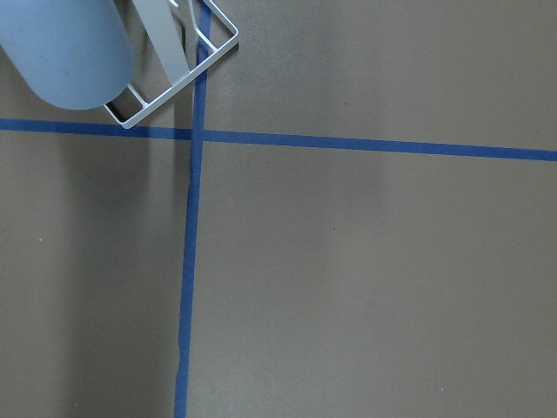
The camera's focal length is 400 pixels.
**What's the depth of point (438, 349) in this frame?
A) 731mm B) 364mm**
B

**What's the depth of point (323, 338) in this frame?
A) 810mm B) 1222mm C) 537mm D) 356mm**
D

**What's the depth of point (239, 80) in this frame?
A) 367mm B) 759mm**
A

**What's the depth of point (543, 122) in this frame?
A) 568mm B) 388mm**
B

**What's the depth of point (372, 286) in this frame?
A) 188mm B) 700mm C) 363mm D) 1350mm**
C

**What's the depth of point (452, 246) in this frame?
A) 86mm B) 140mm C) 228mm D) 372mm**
D

